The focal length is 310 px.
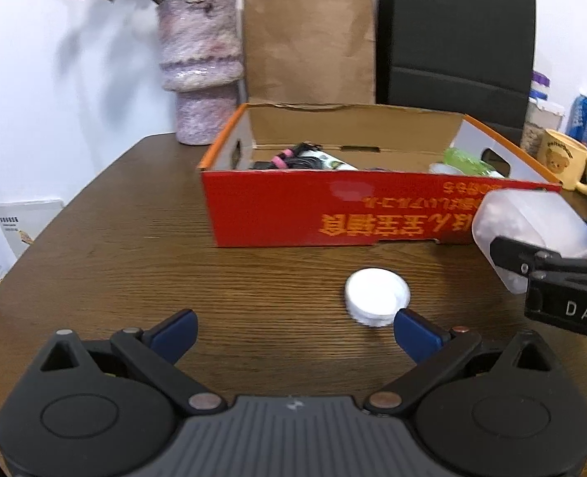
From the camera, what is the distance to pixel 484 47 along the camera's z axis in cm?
33.2

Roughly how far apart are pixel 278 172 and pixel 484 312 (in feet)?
0.594

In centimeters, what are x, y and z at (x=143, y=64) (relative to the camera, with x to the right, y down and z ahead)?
(-29.1, -33.6, 47.7)

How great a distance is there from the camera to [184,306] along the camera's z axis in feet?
0.669

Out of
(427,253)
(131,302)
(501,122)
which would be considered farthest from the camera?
(501,122)

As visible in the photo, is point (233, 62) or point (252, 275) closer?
point (252, 275)

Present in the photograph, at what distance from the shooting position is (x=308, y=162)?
0.329 metres

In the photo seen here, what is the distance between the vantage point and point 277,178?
0.691 ft

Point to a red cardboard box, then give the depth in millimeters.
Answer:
(298,216), 232 millimeters

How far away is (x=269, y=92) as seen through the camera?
0.460 metres

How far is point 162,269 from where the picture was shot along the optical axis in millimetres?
234

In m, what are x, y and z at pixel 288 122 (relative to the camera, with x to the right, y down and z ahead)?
(-0.007, -0.162, 0.408)

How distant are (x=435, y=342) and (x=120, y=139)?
68.8 cm

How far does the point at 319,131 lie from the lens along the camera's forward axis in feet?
1.367

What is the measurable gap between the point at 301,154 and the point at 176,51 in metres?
0.244

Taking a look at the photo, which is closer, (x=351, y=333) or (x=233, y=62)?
(x=351, y=333)

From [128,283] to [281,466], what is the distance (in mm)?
221

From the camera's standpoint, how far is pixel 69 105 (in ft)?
1.690

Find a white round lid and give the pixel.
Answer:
(377, 296)
